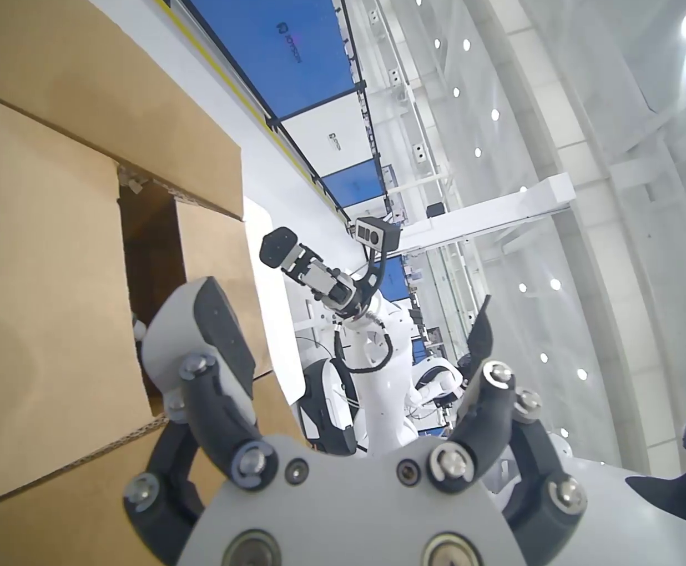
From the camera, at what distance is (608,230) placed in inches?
144.65

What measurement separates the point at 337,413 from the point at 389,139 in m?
5.599

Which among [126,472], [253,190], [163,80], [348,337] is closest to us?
[126,472]

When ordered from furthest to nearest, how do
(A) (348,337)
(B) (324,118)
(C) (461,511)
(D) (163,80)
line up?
(B) (324,118)
(A) (348,337)
(D) (163,80)
(C) (461,511)

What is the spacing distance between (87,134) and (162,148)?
0.074 meters

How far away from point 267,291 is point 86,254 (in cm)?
57.0

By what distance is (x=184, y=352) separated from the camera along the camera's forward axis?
8.3cm

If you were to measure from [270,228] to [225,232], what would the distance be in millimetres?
526

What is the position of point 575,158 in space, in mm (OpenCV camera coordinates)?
(3594, -1938, 3773)

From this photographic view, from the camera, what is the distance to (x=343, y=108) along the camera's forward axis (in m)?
2.886

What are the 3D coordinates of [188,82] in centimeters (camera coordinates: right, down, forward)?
(-102.8, -133.1, 172.1)

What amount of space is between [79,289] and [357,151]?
393.3 cm

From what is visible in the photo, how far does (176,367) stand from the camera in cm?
8.2

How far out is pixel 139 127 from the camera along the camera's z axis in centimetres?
24.7

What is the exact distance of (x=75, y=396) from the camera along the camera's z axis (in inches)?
6.26

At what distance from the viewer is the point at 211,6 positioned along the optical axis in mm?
1784

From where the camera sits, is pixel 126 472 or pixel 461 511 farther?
pixel 126 472

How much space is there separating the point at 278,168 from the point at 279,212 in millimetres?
598

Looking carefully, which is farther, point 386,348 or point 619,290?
point 619,290

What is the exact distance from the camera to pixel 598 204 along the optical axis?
12.166 feet

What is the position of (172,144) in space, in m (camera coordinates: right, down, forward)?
(-0.185, -0.150, 0.285)

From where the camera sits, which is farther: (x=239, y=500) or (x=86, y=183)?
(x=86, y=183)

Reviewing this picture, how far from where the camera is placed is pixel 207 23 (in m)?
1.889
